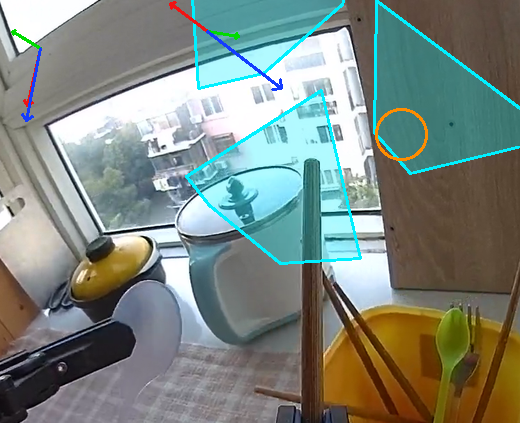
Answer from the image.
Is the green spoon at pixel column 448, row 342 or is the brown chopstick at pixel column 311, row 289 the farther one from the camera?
the green spoon
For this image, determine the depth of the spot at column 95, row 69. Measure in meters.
0.618 meters or so.
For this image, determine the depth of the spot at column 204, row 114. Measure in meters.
I'd estimate 0.679 meters.
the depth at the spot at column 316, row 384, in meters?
It's about 0.114 meters away.
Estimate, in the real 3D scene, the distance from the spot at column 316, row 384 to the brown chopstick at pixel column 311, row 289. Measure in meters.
I'd say 0.028 meters.
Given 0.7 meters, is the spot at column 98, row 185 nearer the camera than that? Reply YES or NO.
NO
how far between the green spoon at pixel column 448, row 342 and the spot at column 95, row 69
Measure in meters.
About 0.615 meters.
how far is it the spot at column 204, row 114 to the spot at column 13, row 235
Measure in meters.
That's roughly 0.448 meters.
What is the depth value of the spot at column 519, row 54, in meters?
Estimated at 0.347 meters.
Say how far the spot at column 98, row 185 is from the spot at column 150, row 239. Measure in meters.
Roughly 0.261 meters in a straight line.
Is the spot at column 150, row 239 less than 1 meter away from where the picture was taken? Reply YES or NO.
YES
